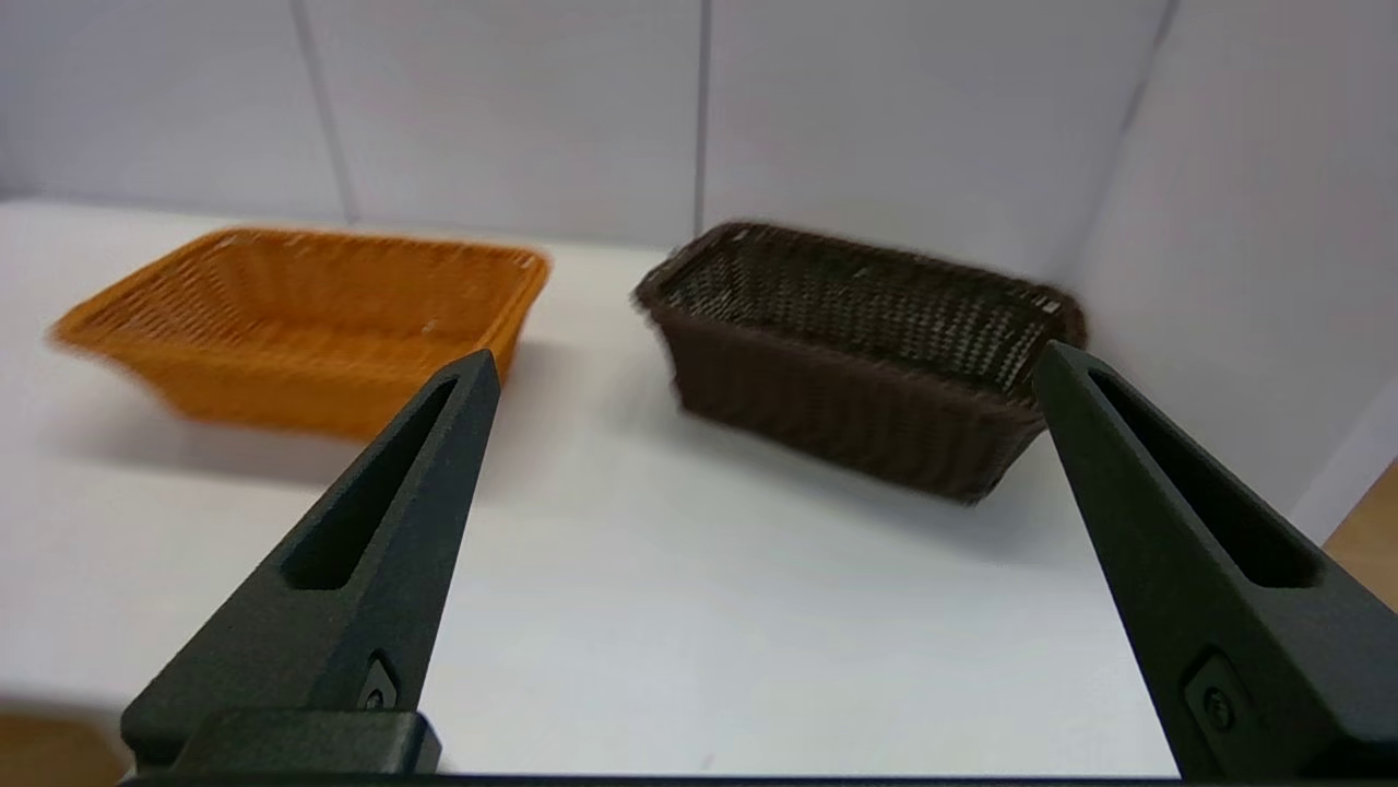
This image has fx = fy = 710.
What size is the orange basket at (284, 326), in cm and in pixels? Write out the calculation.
Actual size ≈ 29.8 cm
Edge pixels: (67, 313), (513, 348)
Apparent size = √((513 − 67)² + (348 − 313)²) = 447 px
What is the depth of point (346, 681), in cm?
7.1
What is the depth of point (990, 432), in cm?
38.8
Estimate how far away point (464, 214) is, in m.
0.794
